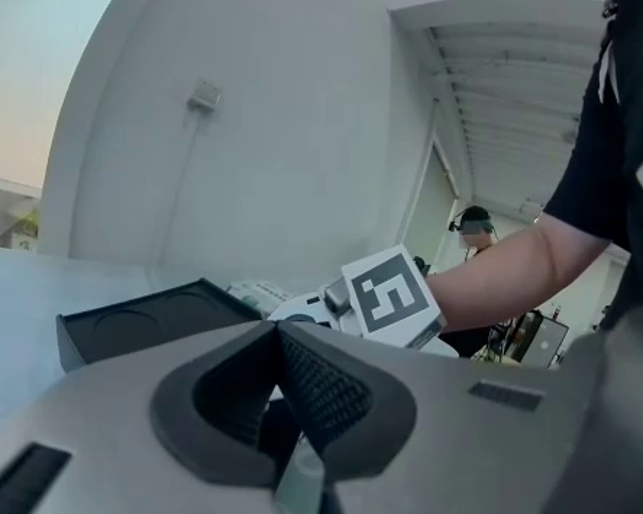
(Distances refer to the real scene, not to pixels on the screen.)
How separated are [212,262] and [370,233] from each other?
117.5cm

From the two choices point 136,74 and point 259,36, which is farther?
point 259,36

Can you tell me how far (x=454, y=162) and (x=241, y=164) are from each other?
135.00 inches

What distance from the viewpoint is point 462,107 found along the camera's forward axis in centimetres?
198.5

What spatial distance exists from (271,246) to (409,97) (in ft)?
4.94

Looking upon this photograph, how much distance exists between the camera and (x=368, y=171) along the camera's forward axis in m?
1.29

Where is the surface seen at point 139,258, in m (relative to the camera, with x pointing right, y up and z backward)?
(-0.558, -0.026, -0.540)

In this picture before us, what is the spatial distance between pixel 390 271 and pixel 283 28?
0.93 meters

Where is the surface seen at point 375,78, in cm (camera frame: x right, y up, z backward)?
(36.5, 99.3, -102.2)

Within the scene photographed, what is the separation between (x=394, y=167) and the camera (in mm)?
1548

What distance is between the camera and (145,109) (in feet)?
1.23

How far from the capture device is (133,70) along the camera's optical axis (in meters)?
0.30

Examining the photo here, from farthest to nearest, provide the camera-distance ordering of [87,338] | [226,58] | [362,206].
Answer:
[362,206] → [226,58] → [87,338]

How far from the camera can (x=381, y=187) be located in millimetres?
1494

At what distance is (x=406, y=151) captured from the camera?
1.61 metres

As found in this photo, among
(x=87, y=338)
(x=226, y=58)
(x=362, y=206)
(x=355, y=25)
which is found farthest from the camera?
(x=362, y=206)

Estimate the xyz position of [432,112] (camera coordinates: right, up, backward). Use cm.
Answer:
(113.8, 132.3, -179.3)

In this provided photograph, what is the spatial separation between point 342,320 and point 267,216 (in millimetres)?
728

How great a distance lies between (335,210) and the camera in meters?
1.19

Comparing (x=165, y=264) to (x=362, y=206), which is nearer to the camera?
(x=165, y=264)

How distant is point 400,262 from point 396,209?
1.79m

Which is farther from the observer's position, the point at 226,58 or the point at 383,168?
the point at 383,168

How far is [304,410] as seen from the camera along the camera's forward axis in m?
0.09
